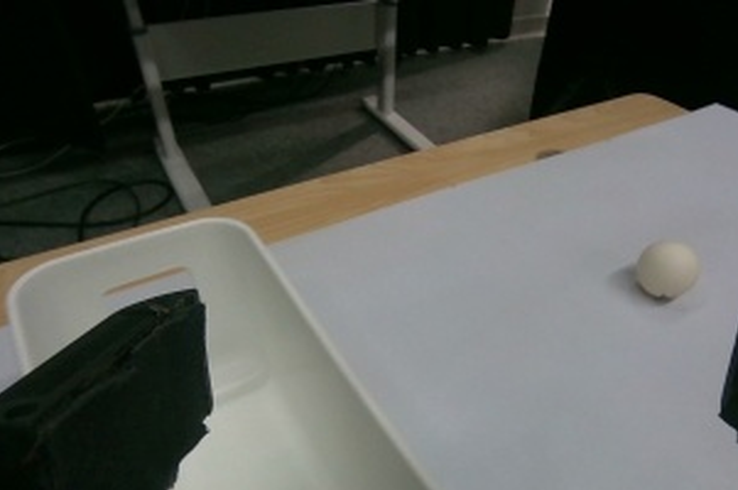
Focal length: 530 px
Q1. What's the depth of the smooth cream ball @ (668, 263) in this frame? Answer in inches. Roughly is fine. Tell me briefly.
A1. Measured from the camera, the smooth cream ball @ (668, 263) is 14 in away.

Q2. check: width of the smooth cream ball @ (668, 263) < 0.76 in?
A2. No.

